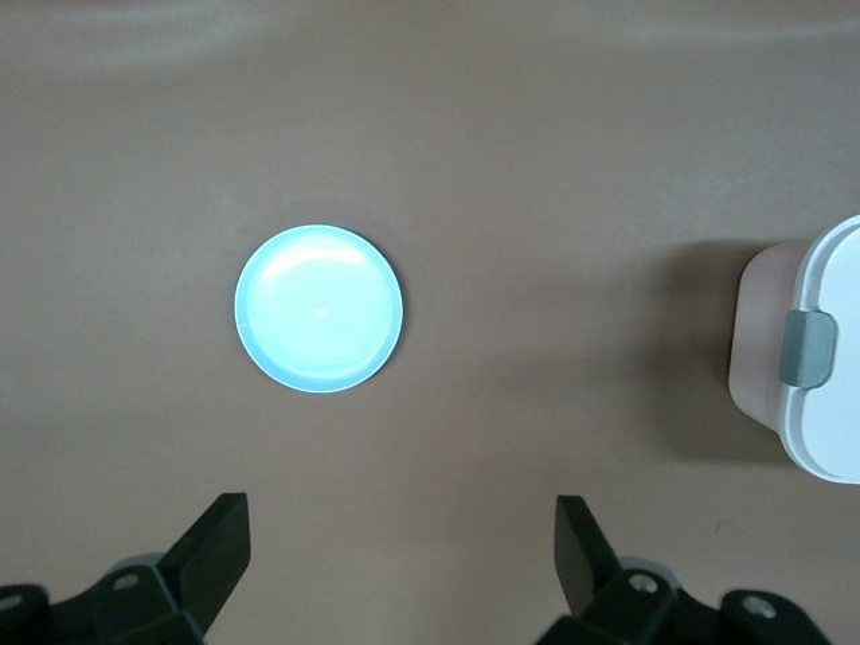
Moving straight along its axis, the tool tip reaches the level of the box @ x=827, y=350 after 0.276 m.
To point right at the box, I need to shift 0.343 m to the right and 0.020 m up.
